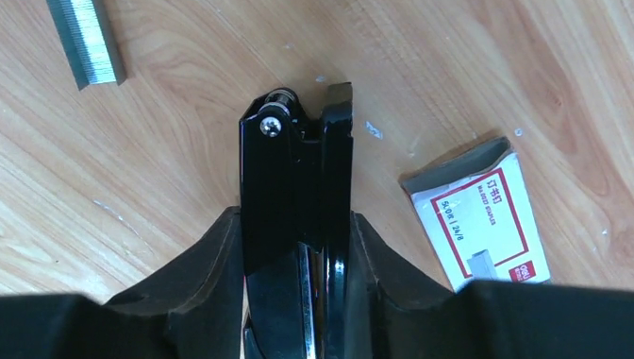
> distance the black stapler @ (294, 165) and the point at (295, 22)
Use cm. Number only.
4.4
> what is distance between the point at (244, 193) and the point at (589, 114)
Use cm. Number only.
12.7
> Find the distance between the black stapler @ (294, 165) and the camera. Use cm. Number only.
12.2
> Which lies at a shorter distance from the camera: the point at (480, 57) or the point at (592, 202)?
point at (480, 57)
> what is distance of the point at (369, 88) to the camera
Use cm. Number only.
13.7
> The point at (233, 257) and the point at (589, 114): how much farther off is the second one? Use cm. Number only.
3.7
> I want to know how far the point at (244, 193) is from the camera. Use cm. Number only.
12.5
